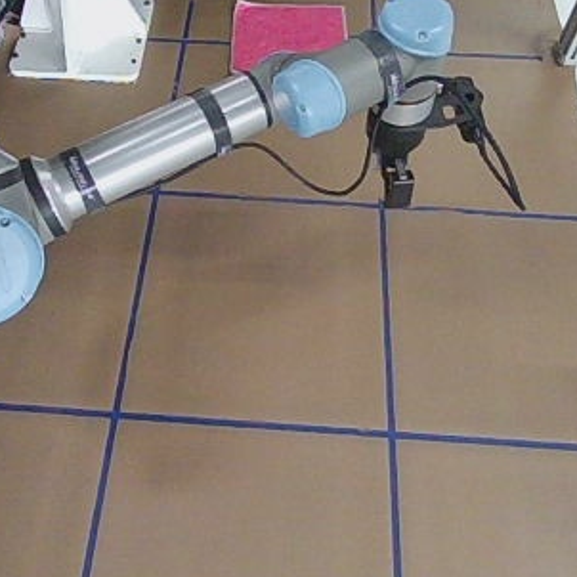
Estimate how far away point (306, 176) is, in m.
1.274
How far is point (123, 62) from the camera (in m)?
1.425
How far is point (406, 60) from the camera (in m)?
0.723
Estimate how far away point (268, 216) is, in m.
1.226
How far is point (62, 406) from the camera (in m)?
1.032
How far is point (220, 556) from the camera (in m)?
0.915
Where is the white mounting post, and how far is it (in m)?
(77, 21), 1.360 m
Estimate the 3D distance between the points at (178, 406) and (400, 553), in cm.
35.9
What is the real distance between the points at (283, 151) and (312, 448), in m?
0.548
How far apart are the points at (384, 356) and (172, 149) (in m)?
0.498
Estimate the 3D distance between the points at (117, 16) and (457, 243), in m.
0.797
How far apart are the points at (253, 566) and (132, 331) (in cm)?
38.2
